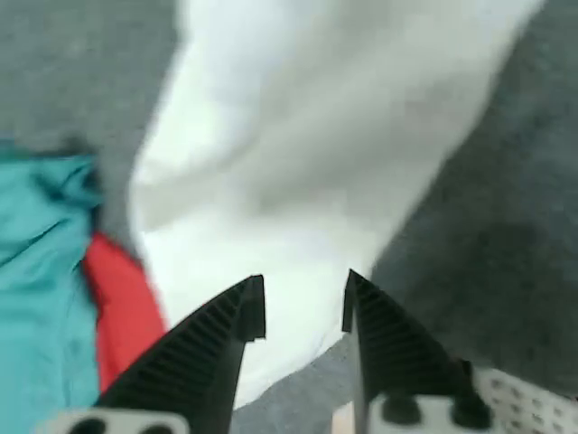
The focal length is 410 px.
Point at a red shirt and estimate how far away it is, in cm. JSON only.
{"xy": [122, 307], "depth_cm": 24.2}
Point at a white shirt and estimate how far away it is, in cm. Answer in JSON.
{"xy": [317, 136], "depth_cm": 21.1}
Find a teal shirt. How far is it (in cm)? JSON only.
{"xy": [36, 272], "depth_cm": 22.4}
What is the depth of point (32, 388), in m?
0.249
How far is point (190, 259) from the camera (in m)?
0.233
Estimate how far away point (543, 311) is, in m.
0.206
